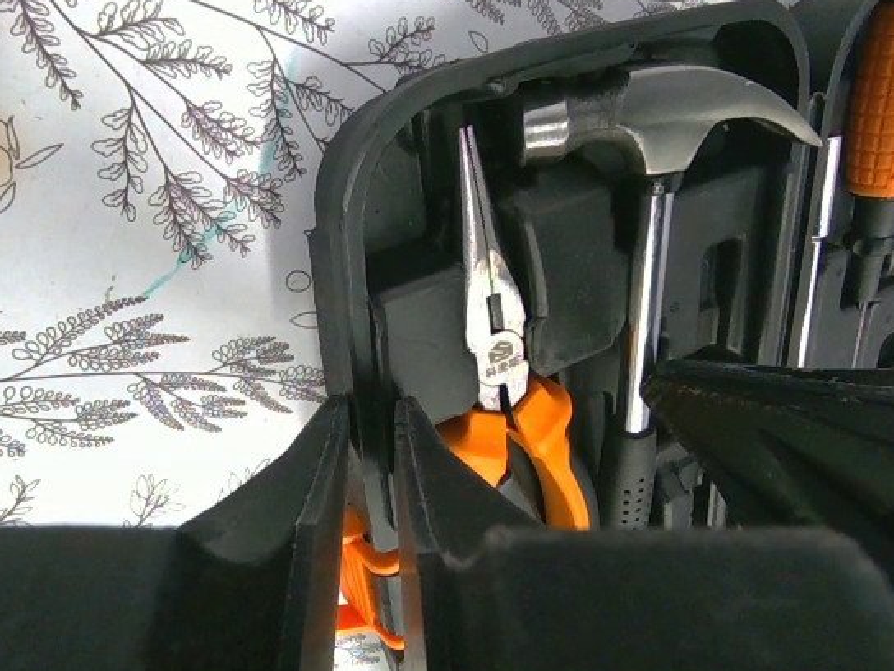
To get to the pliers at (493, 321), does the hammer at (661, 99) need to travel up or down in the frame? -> Down
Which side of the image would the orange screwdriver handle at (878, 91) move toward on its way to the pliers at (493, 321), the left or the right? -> Left
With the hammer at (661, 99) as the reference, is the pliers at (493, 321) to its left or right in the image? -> Left
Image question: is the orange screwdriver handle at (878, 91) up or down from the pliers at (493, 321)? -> Up
